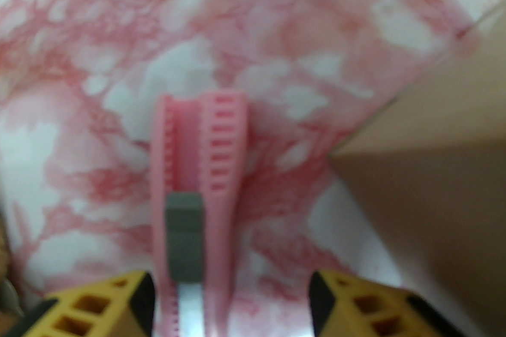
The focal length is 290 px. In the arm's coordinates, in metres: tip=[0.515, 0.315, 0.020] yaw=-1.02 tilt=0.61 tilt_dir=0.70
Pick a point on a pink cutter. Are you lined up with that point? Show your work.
Pink cutter: at (198, 206)
Going straight down, the gripper lands at: (242, 273)
Error right in the picture ≈ -0.014 m
Error up in the picture ≈ 0.029 m
Picture right, in the arm's axes = (cos(yaw), sin(yaw)) = (cos(-1.02), sin(-1.02)) = (0.523, -0.852)
Picture up, in the arm's axes = (-sin(yaw), cos(yaw)) = (0.852, 0.523)
Move = error right × picture right + error up × picture up = -0.014 × (0.523, -0.852) + 0.029 × (0.852, 0.523) = (0.017, 0.027) m
Target = tip + move = (0.515, 0.315) + (0.017, 0.027) = (0.532, 0.342) m
Length of the move = √(0.017² + 0.027²) = 0.032 m
Lined up (within 0.02 m)? 0.032 ≥ 0.02, so no
